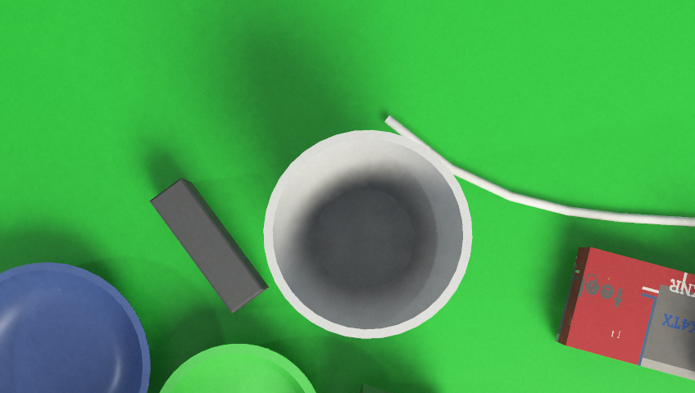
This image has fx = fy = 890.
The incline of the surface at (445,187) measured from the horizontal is 82°.
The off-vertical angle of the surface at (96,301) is 52°.
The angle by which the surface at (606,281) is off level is 0°.
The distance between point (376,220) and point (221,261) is 7 cm.
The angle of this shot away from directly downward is 4°.
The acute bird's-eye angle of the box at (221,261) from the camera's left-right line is 53°.
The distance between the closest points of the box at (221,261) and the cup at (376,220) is 2 cm.
